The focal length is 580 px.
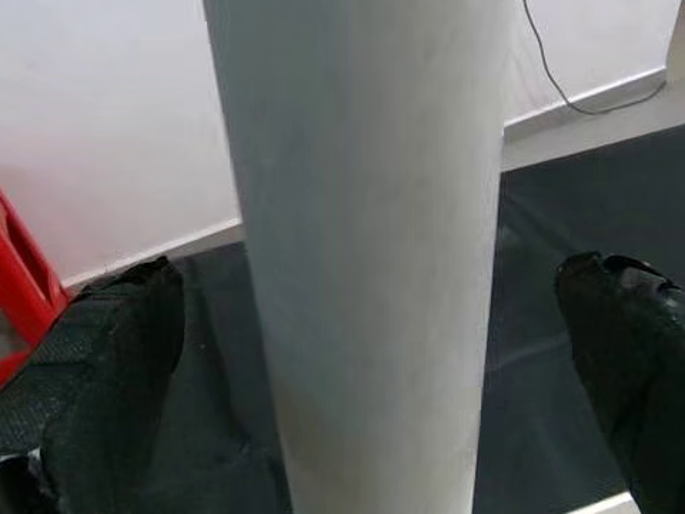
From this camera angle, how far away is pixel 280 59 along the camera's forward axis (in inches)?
2.53

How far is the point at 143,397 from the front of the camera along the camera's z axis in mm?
82

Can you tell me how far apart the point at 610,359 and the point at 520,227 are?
0.300 meters

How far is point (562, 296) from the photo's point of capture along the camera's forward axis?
98 mm

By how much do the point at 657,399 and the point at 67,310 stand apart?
78mm

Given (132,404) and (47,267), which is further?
(47,267)

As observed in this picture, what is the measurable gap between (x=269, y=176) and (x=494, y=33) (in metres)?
0.033

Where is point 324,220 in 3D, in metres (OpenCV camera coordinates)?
(-0.002, -0.005, 0.071)

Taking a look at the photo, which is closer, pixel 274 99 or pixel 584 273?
pixel 274 99

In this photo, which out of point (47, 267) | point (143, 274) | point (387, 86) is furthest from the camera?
point (47, 267)

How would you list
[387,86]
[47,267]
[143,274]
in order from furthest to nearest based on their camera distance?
[47,267]
[143,274]
[387,86]

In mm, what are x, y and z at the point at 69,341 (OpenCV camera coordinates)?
(-34, 11, 71)

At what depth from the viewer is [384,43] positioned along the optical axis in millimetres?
63

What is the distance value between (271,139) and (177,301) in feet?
0.139

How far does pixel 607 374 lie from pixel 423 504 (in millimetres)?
38

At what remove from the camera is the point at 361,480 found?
0.315 feet

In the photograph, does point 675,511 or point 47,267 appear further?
point 47,267

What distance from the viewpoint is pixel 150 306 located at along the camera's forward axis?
8.5 cm

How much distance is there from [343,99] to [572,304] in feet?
0.182

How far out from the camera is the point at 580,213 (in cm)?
38.2

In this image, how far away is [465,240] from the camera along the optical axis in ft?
0.268

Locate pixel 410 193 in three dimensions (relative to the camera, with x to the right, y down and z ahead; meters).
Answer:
(0.008, -0.008, 0.069)

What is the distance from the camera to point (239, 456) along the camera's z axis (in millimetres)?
254
